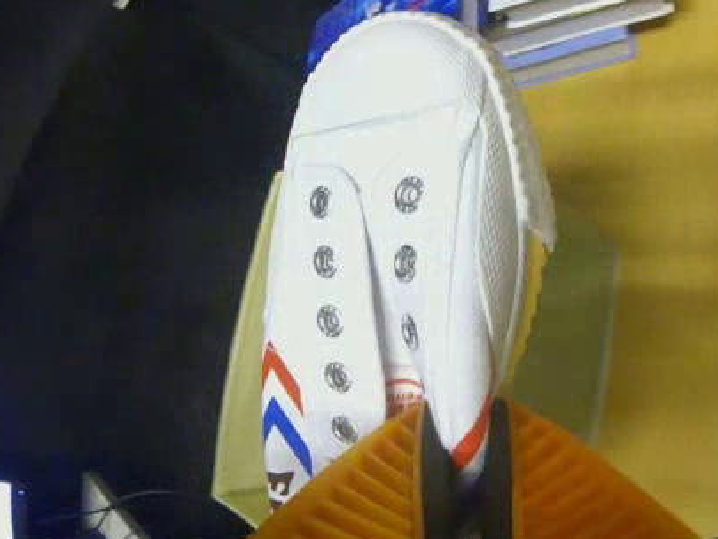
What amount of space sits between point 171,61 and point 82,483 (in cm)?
86.4

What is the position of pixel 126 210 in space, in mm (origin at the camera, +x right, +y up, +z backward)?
(-396, 99, -928)

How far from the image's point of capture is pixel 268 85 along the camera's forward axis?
3.422 ft

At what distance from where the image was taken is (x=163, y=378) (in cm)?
97.0

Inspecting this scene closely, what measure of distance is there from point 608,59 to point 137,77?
2.624 ft

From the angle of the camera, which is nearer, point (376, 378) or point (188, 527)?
point (376, 378)

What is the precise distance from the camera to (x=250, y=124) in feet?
3.395

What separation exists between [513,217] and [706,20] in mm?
390

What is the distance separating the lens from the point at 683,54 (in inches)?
14.71

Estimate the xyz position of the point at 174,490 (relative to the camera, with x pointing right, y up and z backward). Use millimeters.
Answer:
(-348, -466, -956)

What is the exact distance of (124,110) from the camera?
91.1cm

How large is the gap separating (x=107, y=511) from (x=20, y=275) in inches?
17.83

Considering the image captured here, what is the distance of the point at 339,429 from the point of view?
15.7cm

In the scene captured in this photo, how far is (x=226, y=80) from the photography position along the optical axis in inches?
39.43

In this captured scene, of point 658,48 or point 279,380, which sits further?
point 658,48

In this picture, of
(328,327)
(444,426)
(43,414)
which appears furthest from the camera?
(43,414)

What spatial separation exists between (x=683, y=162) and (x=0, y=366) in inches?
38.53

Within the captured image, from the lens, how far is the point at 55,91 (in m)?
0.838

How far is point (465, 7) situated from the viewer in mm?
459

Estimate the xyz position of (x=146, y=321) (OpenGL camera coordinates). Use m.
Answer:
(-0.367, -0.112, -0.956)

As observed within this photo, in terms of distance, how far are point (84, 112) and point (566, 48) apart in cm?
78.6

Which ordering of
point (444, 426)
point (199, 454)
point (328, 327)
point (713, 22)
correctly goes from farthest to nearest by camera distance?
point (199, 454) > point (713, 22) > point (328, 327) > point (444, 426)

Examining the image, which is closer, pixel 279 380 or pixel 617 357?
pixel 279 380
